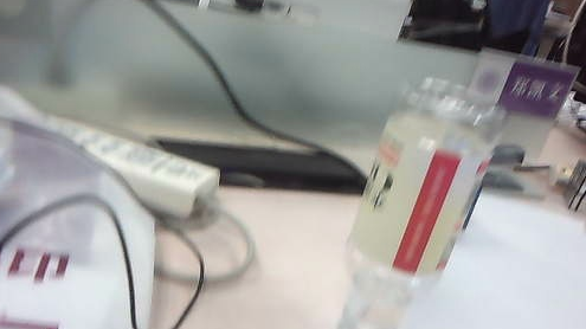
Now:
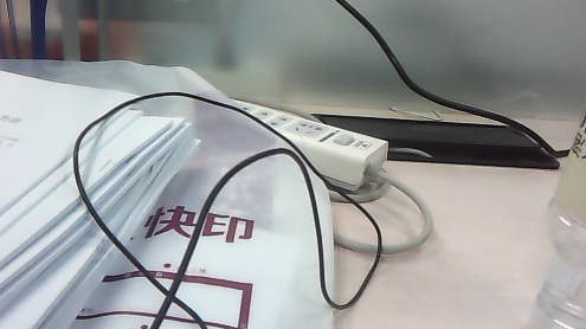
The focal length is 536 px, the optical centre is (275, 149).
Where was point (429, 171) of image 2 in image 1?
[259, 197]
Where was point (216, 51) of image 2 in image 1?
[46, 68]
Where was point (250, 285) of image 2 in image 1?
[56, 327]
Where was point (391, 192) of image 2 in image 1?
[219, 220]
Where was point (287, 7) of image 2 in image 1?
[126, 30]
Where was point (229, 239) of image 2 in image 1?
[37, 278]
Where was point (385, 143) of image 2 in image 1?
[217, 173]
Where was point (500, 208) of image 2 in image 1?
[318, 235]
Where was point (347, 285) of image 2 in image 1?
[166, 317]
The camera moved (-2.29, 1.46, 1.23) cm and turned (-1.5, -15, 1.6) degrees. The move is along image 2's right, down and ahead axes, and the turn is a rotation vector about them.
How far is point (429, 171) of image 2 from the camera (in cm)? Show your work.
Same point in image 1: (259, 197)
Lens distortion: small
With the camera's turn undone = (259, 197) rotated by (1.5, 15, -1.6) degrees = (403, 182)
Parallax in x = 403 - 429 = -26 px
Pixels from centre = 403 - 275 = 128 px
Depth = (focal length * move right - pixels from centre * move ahead) / parallax = (536 * (-2.29) - 128 * 1.23) / (-26) = (-1227.44 - 157.44) / (-26) = -1384.88 / (-26) = 53.3 cm
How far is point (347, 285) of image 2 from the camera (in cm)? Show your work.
Same point in image 1: (166, 317)
Lens distortion: small
With the camera's turn undone = (166, 317) rotated by (1.5, 15, -1.6) degrees = (313, 300)
Parallax in x = 313 - 347 = -34 px
Pixels from centre = 313 - 275 = 38 px
Depth = (focal length * move right - pixels from centre * move ahead) / parallax = (536 * (-2.29) - 38 * 1.23) / (-34) = (-1227.44 - 46.74) / (-34) = -1274.18 / (-34) = 37.5 cm
